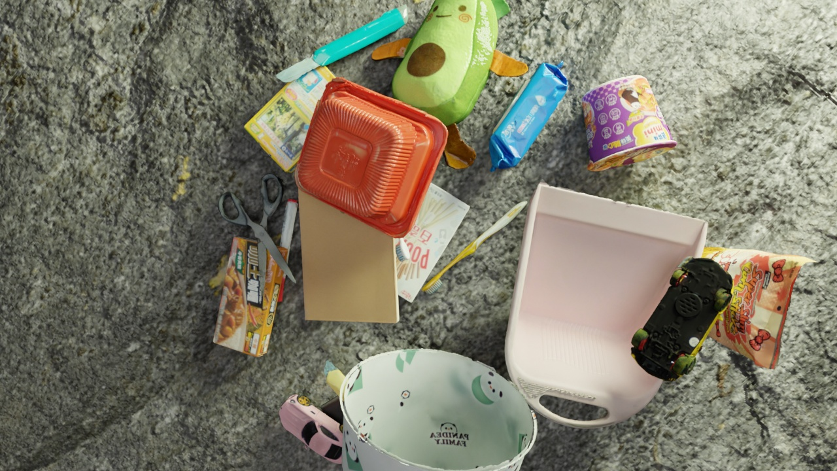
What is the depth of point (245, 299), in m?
0.820
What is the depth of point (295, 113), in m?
0.809
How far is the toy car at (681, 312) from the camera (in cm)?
71.1
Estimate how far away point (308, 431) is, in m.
0.816
